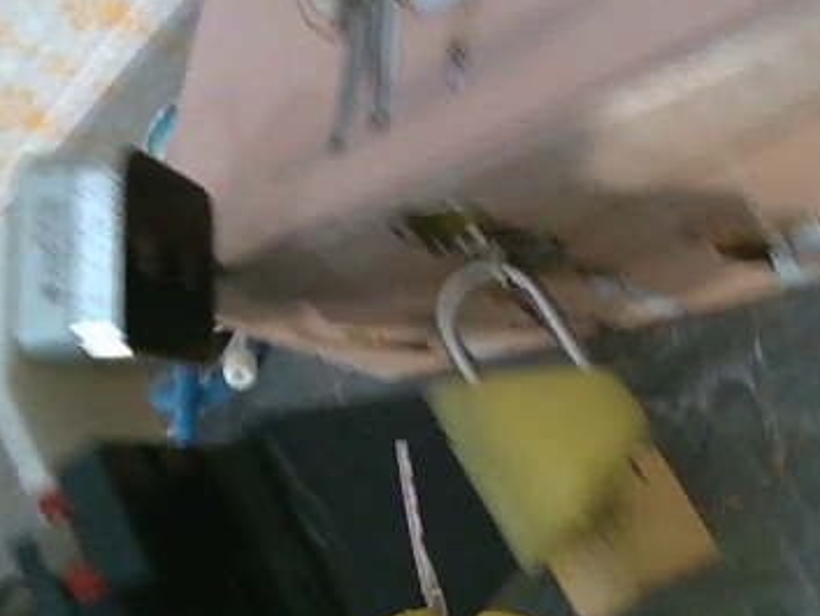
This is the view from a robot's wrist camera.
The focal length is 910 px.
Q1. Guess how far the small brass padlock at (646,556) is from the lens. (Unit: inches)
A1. approximately 6.6 in

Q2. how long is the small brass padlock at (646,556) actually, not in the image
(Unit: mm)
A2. approximately 72 mm

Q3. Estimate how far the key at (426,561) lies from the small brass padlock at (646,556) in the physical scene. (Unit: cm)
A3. approximately 4.3 cm

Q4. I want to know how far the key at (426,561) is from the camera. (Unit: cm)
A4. approximately 15.2 cm

